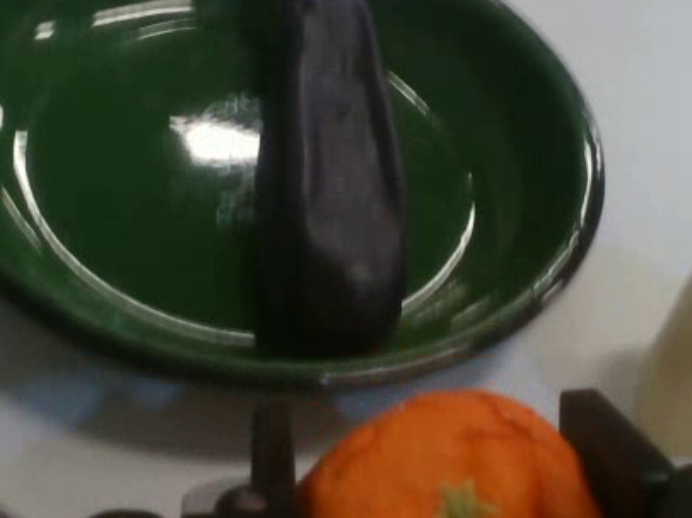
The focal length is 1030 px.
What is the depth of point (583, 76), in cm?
41.7
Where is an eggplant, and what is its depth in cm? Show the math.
Pixel: (330, 176)
Opposite edges: (265, 123), (392, 120)
Size in the image = sqrt((392 - 265)**2 + (123 - 120)**2) = 127 px
Physical size ~ 4.0 cm
Depth = focal length * physical size / size in the image = 1030 * 4.0 / 127 = 32.4 cm
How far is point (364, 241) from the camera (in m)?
0.290
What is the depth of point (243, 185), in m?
0.348
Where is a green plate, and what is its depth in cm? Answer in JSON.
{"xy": [79, 105], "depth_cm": 36.0}
